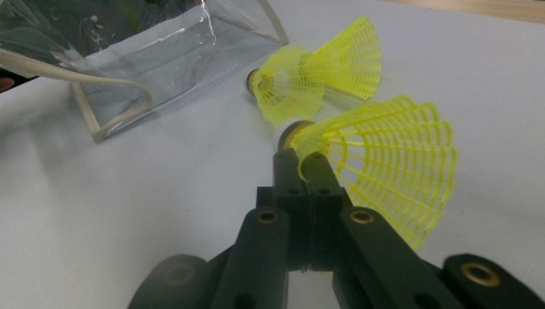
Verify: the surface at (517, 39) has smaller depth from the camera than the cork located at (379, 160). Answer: no
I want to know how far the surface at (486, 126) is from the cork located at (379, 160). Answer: 112 mm
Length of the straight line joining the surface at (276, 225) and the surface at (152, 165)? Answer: 205 mm
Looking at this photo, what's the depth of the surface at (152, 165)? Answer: 243 mm
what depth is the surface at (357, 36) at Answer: 229 mm
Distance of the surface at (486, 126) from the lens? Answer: 195 mm
